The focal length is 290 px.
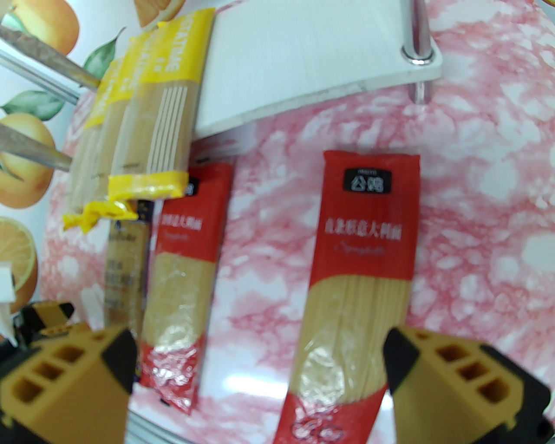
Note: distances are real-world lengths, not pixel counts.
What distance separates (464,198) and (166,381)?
35.1 cm

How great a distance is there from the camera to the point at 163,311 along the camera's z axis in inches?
11.24

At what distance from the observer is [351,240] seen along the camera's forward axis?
0.215 metres

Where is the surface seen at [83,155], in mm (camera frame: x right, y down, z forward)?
(-238, -73, 329)

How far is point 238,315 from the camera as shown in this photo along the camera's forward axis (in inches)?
10.85

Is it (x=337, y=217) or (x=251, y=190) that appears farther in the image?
(x=251, y=190)

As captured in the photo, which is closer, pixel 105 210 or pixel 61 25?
pixel 105 210

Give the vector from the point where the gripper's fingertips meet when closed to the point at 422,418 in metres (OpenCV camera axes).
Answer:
(0.047, 0.014, -0.033)

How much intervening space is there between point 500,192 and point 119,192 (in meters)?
0.355

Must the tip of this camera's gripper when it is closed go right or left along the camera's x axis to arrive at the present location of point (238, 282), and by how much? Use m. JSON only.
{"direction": "left", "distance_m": 0.024}

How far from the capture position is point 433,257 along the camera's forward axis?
0.204 meters

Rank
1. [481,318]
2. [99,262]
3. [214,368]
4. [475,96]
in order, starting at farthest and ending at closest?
[99,262] → [214,368] → [475,96] → [481,318]

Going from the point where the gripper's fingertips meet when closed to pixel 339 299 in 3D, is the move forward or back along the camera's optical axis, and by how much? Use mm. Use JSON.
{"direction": "forward", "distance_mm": 119}

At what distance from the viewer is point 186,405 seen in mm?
260

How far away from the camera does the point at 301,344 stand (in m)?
0.211

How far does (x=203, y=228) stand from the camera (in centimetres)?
29.3

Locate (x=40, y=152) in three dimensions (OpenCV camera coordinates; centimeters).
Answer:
(-31.3, -8.2, 31.3)

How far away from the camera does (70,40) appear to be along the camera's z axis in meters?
0.499

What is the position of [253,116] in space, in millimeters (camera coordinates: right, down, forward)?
(-6, -85, 254)

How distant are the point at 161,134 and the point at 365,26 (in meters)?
0.219

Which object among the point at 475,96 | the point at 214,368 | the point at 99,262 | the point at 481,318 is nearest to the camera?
the point at 481,318

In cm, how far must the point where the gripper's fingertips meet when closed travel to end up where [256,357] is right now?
19.0

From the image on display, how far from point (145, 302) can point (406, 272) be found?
11.89 inches

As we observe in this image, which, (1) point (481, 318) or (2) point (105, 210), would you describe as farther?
(2) point (105, 210)

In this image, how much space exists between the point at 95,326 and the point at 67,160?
0.269 m

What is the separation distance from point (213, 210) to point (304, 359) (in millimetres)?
172

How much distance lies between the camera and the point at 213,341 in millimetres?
281
